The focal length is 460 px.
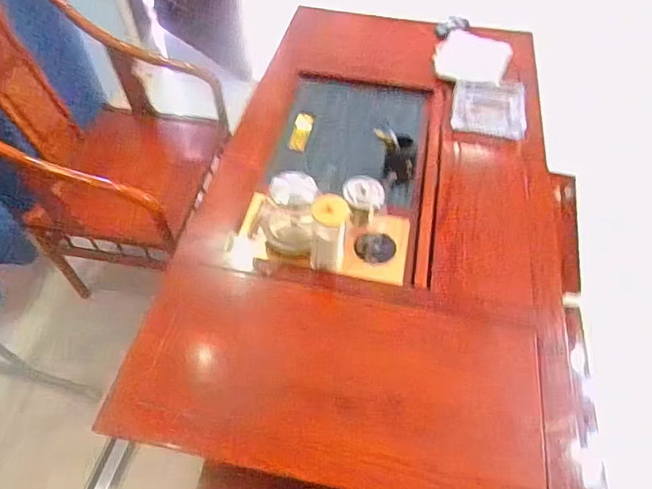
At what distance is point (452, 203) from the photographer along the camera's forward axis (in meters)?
1.08

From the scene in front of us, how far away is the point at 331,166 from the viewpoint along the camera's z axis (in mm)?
1240

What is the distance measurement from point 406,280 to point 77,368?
3.630 feet

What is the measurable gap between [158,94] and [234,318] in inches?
86.34

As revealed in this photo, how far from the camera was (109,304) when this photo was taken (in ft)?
4.98

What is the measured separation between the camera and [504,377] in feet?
2.71

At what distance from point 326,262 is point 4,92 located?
1.03 meters

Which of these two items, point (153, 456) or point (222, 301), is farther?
point (153, 456)

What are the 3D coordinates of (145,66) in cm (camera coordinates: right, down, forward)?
(-94.7, -92.7, 240.2)

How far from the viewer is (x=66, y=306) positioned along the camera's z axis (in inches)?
57.96

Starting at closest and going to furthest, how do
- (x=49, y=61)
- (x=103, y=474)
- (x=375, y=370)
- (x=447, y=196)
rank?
(x=375, y=370) < (x=447, y=196) < (x=103, y=474) < (x=49, y=61)

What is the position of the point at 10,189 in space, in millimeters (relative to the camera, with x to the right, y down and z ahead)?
(-994, -172, 1412)

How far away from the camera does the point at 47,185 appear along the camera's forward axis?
123.4 cm

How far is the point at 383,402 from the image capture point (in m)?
0.80

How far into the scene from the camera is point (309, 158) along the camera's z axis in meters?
1.25

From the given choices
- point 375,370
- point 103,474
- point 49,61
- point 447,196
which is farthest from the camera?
point 49,61

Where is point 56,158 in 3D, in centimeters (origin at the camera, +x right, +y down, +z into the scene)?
(-83.5, -26.4, 139.8)

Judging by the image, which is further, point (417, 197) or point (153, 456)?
point (153, 456)

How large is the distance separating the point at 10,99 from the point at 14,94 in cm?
1.8

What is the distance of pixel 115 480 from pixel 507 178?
1.31 m

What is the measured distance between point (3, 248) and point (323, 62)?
1317 mm

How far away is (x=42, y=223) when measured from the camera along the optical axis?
129.6 cm

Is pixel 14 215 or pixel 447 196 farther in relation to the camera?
pixel 14 215
